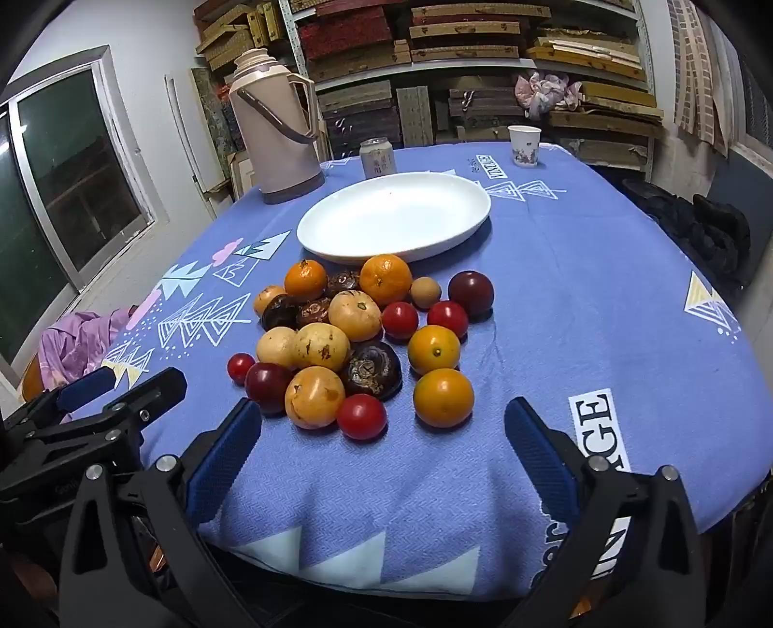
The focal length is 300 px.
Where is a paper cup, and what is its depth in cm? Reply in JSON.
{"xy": [524, 138], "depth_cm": 46.6}
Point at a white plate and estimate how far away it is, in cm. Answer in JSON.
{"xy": [414, 217], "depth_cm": 39.3}
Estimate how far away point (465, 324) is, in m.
0.22
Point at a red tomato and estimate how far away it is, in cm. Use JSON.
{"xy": [361, 417], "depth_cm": 17.4}
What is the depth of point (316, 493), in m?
0.16
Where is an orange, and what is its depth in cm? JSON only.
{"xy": [385, 276], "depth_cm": 25.4}
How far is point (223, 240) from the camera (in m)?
0.52
